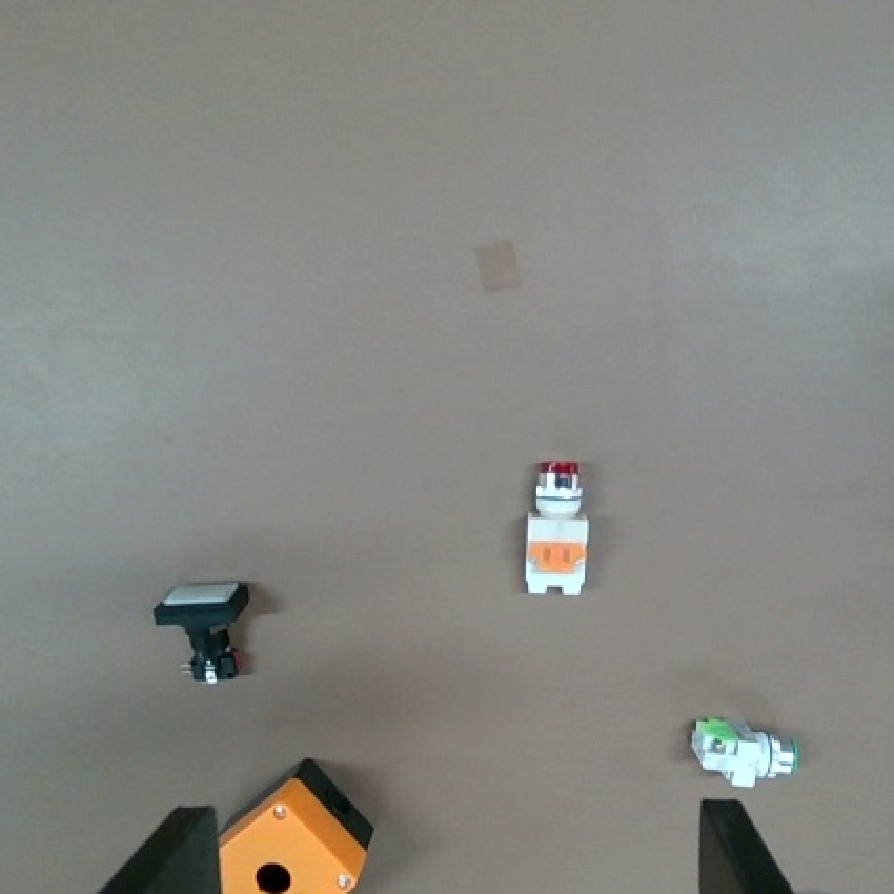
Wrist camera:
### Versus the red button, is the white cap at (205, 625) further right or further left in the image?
left

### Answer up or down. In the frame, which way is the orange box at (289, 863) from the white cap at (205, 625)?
down

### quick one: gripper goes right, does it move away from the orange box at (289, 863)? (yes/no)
Yes

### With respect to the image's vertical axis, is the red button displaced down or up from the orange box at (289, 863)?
up

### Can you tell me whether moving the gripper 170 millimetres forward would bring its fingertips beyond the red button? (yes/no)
No

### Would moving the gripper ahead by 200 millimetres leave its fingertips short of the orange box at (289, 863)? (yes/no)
Yes

